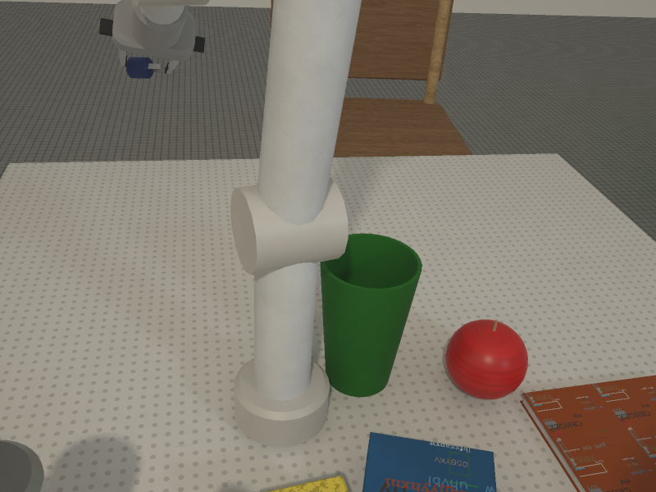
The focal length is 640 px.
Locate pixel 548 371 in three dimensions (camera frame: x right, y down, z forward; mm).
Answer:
(188, 106, 548)

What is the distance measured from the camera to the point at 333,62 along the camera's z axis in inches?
12.07

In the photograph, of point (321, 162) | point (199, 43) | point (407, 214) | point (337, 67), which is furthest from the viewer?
point (407, 214)

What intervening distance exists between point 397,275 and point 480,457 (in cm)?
14.6

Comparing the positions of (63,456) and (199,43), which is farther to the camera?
(199,43)

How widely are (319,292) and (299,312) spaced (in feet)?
0.679

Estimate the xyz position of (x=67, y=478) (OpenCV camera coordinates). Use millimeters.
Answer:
(-174, 155, 430)

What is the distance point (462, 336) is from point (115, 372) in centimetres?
27.6

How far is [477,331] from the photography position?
0.497 meters

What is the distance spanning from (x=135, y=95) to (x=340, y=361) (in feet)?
8.414

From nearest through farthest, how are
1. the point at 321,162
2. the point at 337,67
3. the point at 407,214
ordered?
the point at 337,67
the point at 321,162
the point at 407,214

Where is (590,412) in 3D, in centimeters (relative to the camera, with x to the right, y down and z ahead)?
(20.3, 12.9, 49.8)

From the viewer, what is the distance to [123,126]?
250.7cm

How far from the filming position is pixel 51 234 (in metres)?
0.675

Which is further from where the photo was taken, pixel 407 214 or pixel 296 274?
pixel 407 214

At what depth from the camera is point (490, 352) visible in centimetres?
48.3

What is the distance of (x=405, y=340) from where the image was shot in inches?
22.42

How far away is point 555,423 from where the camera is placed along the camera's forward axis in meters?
0.486

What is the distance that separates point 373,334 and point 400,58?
3.974ft

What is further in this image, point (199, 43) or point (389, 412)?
point (199, 43)

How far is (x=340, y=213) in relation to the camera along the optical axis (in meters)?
0.384

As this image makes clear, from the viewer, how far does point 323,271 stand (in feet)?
1.504

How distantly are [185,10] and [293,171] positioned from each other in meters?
0.335
